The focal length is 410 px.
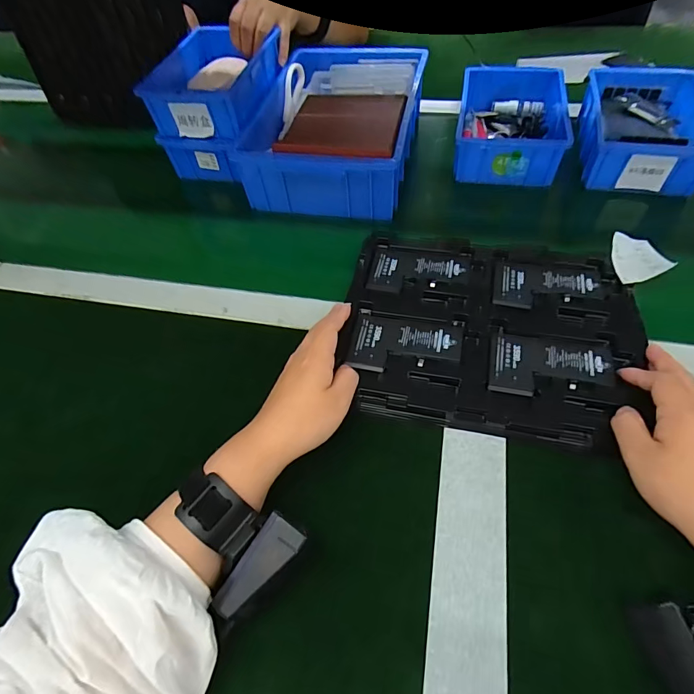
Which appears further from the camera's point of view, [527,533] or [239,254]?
[239,254]

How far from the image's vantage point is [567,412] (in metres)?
0.329

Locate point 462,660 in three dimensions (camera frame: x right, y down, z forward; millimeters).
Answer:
(75, 203, 264)

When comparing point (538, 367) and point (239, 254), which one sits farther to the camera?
point (239, 254)

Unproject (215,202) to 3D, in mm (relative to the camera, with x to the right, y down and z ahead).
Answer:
(-203, -223, 629)

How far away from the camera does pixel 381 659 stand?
0.270 meters

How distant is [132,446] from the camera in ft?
1.601

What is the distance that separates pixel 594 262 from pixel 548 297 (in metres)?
0.074

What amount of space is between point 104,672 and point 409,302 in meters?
0.352

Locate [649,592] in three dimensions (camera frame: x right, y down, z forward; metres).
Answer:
(0.195, 0.159, 0.264)

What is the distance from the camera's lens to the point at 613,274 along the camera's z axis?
41.1cm

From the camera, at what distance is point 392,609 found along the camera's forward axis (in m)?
0.284

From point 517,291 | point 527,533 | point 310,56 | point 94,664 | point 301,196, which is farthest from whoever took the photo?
point 310,56

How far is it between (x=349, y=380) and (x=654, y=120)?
0.557 m

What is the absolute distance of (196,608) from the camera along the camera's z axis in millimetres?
242

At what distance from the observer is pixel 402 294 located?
420mm

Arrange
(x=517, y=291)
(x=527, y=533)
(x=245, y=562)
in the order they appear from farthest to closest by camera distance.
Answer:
(x=517, y=291)
(x=527, y=533)
(x=245, y=562)

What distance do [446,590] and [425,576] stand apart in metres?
0.017

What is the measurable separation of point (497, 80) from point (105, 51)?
64.7cm

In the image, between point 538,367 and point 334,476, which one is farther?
point 538,367

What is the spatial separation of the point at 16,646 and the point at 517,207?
26.12 inches

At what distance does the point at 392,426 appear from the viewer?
345 millimetres

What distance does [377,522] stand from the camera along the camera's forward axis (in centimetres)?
31.2
